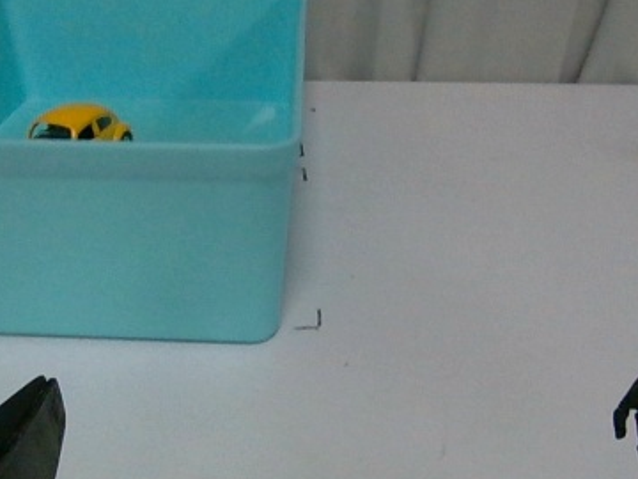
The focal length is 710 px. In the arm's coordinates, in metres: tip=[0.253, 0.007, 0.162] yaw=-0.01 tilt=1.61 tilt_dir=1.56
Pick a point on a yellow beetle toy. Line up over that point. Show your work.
Yellow beetle toy: at (80, 125)
Going straight down, the gripper lands: below the picture
Offset right in the picture ≈ -0.138 m
Offset up in the picture ≈ 0.387 m
Picture right, in the arm's axes = (cos(yaw), sin(yaw)) = (cos(-0.01), sin(-0.01)) = (1.000, -0.010)
Picture up, in the arm's axes = (-sin(yaw), cos(yaw)) = (0.010, 1.000)
Move = offset right * picture right + offset up * picture up = -0.138 * (1.000, -0.010) + 0.387 * (0.010, 1.000) = (-0.134, 0.388) m
Goal = tip + move = (0.253, 0.007) + (-0.134, 0.388) = (0.119, 0.395) m
Distance to move = sqrt((-0.134)^2 + 0.388^2) = 0.410 m
Lined up already (within 0.02 m)? 0.410 >= 0.02, so no
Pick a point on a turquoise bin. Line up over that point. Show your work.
Turquoise bin: at (45, 233)
Going straight down, the gripper lands: below the picture
Offset right in the picture ≈ -0.104 m
Offset up in the picture ≈ 0.188 m
Picture right, in the arm's axes = (cos(yaw), sin(yaw)) = (cos(-0.01), sin(-0.01)) = (1.000, -0.010)
Picture up, in the arm's axes = (-sin(yaw), cos(yaw)) = (0.010, 1.000)
Move = offset right * picture right + offset up * picture up = -0.104 * (1.000, -0.010) + 0.188 * (0.010, 1.000) = (-0.102, 0.189) m
Goal = tip + move = (0.253, 0.007) + (-0.102, 0.189) = (0.151, 0.196) m
Distance to move = sqrt((-0.102)^2 + 0.189^2) = 0.215 m
Lined up already (within 0.02 m)? 0.215 >= 0.02, so no
